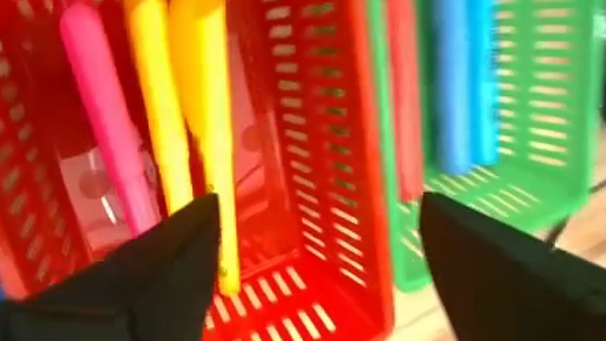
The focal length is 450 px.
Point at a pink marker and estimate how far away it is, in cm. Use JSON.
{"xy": [90, 54], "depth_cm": 12.0}
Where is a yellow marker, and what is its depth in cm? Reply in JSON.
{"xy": [199, 47], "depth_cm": 12.7}
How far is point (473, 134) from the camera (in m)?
0.218
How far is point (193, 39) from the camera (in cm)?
12.5
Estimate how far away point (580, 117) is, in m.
0.197
